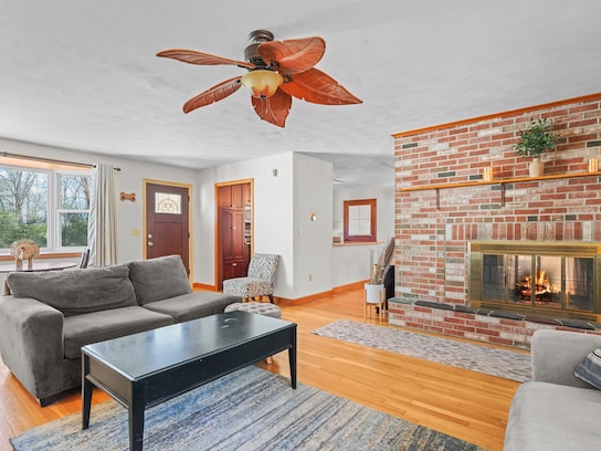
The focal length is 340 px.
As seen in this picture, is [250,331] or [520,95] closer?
[250,331]

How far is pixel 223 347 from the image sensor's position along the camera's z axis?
74.4 inches

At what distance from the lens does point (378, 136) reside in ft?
14.1

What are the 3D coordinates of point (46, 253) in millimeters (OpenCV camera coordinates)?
(-3711, 411, 4668)

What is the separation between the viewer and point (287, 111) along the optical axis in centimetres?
220

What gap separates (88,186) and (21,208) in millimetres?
949

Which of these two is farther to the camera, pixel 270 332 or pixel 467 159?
pixel 467 159

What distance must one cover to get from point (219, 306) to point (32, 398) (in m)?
1.54

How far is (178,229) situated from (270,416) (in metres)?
4.87

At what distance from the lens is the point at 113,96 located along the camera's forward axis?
2.85 m

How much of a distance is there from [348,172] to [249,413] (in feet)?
18.0

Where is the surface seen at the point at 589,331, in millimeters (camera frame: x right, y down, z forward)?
(2432, 893, 3001)

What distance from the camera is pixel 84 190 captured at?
16.9ft

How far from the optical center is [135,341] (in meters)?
1.98

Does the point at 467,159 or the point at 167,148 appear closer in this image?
the point at 467,159

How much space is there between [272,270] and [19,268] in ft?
10.3

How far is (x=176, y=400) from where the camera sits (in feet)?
7.18

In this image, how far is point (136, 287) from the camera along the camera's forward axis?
10.5ft

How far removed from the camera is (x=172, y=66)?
7.73ft

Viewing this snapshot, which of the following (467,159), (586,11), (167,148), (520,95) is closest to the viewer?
(586,11)

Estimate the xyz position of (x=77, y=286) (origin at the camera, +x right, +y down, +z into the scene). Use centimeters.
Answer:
(-190, 52, 274)

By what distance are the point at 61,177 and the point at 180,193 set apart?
1.96 meters

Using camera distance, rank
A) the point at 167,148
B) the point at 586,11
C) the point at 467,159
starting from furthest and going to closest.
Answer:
1. the point at 167,148
2. the point at 467,159
3. the point at 586,11
